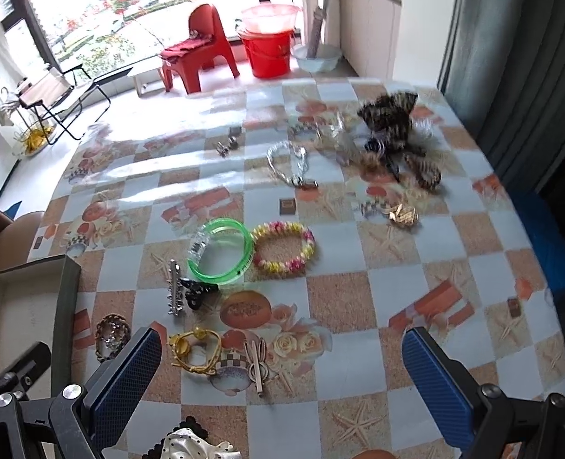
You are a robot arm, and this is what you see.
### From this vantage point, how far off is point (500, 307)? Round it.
0.25 meters.

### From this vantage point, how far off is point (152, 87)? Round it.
1.78 meters.

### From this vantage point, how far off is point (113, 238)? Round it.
0.35 meters.

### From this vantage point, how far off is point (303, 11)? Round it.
1.48 meters.

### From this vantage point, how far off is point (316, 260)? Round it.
0.31 meters.

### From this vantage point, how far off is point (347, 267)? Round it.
0.30 meters.

